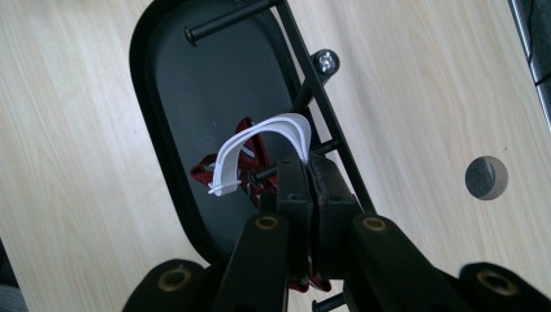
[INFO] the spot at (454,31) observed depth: 30.9 cm
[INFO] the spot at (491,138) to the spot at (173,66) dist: 35.7 cm
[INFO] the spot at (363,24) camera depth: 30.5 cm
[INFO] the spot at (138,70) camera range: 29.7 cm
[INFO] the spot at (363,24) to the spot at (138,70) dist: 24.6 cm
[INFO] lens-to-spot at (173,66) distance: 29.8 cm
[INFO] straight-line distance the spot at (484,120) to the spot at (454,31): 10.3 cm
